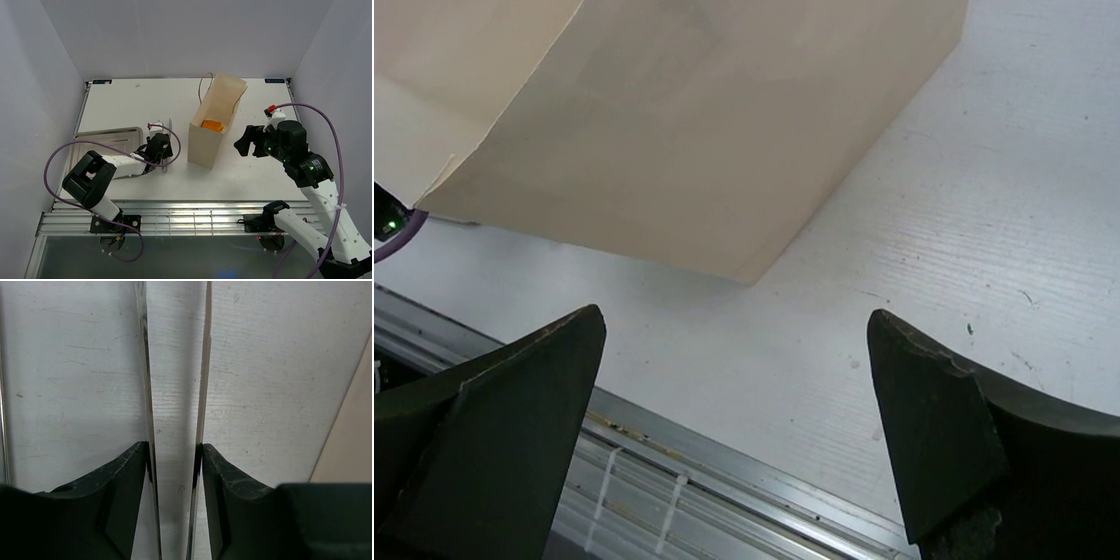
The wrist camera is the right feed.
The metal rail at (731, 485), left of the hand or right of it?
left

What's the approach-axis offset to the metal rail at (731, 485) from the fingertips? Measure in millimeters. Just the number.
34

